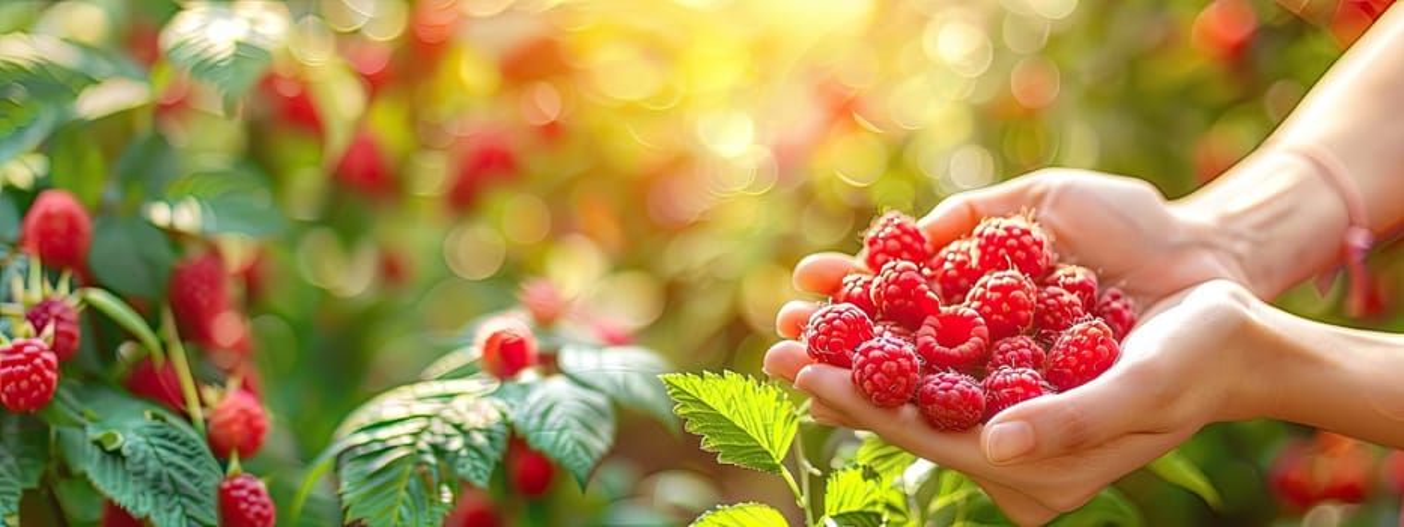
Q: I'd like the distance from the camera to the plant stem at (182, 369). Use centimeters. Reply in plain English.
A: Around 68.3 centimeters.
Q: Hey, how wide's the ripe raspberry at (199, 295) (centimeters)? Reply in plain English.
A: About 2.0 centimeters, judging by the image.
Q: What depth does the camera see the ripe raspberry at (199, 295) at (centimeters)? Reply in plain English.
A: 71.2 centimeters or so.
